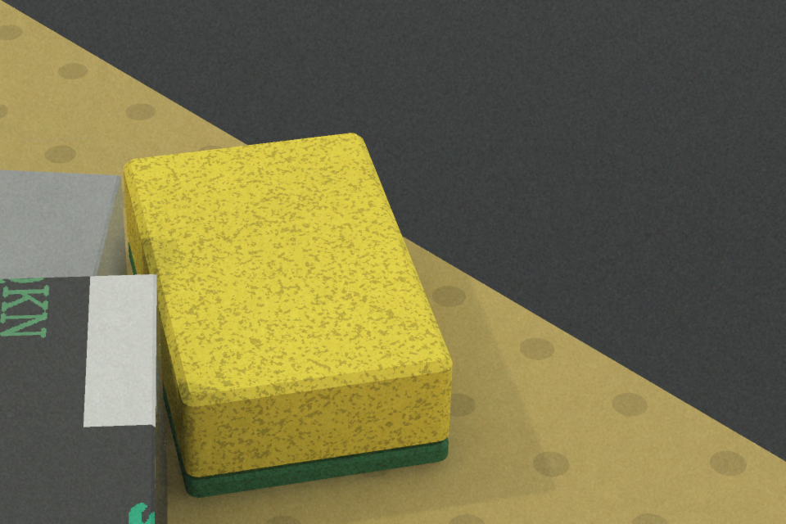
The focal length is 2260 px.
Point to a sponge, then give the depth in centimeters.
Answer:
(286,315), 56.3 centimeters

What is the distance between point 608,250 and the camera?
2169 millimetres

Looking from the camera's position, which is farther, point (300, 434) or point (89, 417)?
point (300, 434)

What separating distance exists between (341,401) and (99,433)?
0.276ft

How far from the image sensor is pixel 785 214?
2221 mm

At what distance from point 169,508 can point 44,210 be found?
0.081 metres

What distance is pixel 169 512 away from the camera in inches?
21.82

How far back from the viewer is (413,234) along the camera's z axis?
7.157ft

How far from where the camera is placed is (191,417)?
0.541 m

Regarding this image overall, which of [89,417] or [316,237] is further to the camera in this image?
[316,237]

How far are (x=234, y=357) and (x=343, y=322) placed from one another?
3.0cm

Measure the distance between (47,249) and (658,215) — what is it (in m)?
1.698

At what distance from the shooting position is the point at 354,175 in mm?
610

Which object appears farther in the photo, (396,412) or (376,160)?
(376,160)

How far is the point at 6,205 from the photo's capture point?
0.566 meters

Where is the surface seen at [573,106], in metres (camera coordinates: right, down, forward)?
(0.189, -0.163, 2.362)

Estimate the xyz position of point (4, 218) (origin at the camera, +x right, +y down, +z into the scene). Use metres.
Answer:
(-0.097, -0.011, 0.562)

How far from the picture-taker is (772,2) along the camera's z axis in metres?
2.535
